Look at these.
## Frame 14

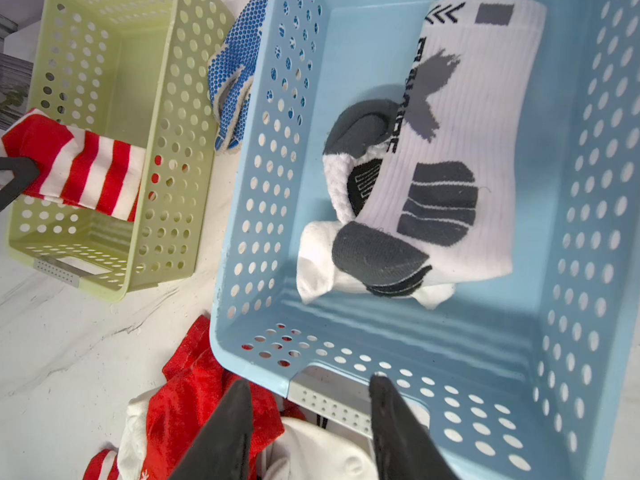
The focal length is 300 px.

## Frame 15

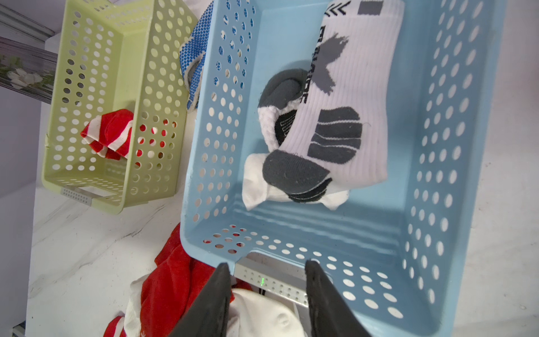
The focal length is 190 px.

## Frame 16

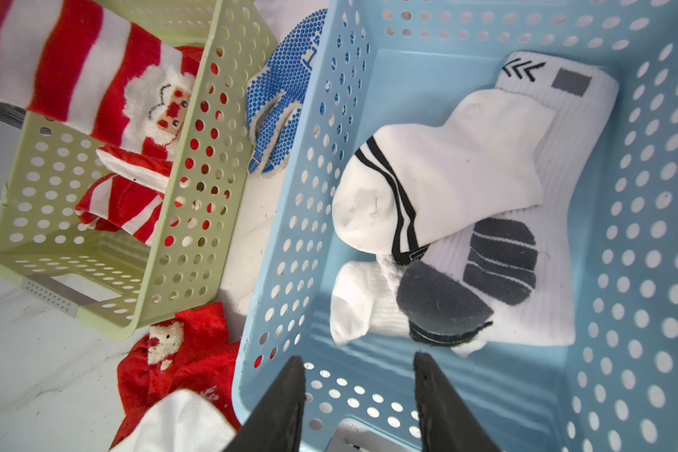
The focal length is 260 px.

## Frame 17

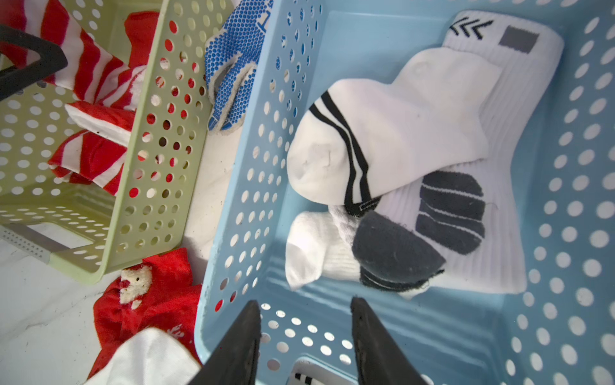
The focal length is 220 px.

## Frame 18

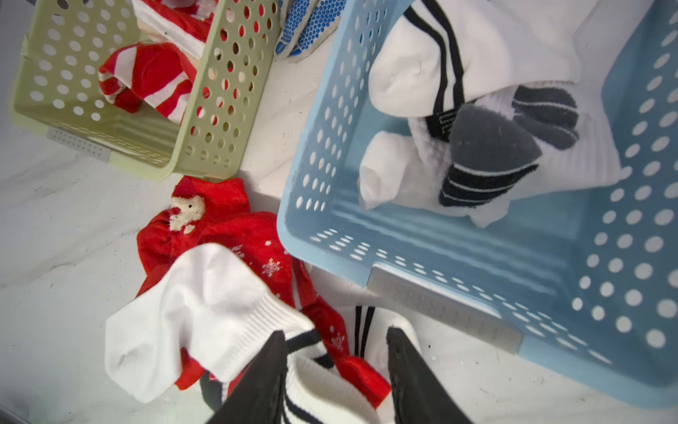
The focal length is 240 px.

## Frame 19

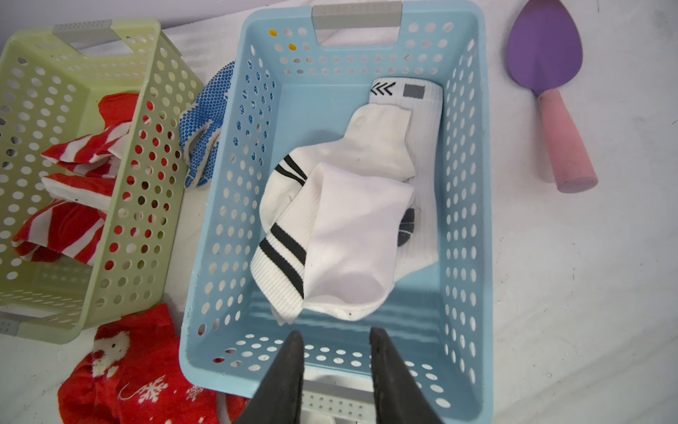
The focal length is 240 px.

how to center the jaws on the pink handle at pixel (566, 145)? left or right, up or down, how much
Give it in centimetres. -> right 20.6, up 3.9
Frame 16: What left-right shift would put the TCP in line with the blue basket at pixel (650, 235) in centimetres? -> right 15.7
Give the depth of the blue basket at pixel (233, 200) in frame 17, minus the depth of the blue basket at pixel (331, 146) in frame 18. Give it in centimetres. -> -4.6
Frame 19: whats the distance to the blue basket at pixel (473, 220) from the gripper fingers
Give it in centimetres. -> 13.6
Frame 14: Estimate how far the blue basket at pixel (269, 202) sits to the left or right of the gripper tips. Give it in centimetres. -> left 3.2
